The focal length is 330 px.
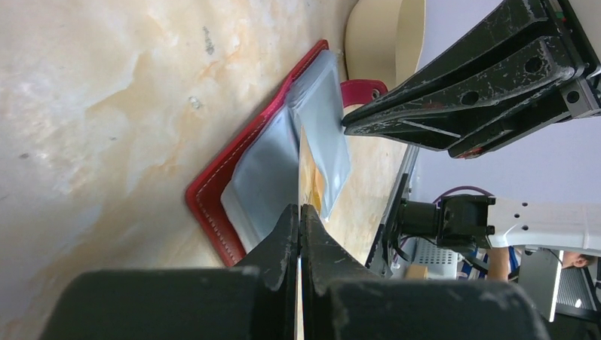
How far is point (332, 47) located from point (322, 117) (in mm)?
79

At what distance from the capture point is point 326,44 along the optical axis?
228 mm

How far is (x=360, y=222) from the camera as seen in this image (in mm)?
373

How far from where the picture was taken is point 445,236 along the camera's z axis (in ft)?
1.68

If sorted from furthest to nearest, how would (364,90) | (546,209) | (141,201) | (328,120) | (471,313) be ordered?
1. (546,209)
2. (364,90)
3. (328,120)
4. (141,201)
5. (471,313)

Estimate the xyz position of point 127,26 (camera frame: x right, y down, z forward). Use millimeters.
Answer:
(-53, -43, 97)

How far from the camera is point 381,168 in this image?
1.479 feet

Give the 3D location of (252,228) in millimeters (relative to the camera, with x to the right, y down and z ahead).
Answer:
(-22, 26, 148)

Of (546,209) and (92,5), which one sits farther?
(546,209)

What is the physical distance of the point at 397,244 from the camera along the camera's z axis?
0.53 meters

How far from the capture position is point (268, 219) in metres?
0.16

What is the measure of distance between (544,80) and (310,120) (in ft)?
0.39

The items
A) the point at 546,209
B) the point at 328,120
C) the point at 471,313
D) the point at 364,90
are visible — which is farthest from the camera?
the point at 546,209

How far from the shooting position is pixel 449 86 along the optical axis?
0.20 meters

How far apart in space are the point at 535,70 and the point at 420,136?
0.281 ft

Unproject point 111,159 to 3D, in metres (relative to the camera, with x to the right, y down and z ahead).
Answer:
(-0.057, -0.003, 0.097)

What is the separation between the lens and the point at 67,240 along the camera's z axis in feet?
0.29

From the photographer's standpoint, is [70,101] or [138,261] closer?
[70,101]

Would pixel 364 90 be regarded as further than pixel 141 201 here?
Yes

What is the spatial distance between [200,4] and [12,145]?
3.18 inches

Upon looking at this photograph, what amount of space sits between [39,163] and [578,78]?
0.22 meters

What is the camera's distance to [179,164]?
0.12m

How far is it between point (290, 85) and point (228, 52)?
53mm
